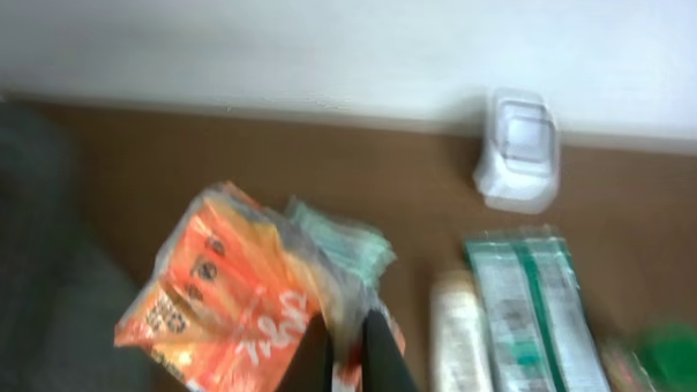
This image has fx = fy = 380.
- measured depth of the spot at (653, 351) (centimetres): 36.6
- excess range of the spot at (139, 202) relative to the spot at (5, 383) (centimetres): 14.4
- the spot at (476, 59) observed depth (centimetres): 50.5
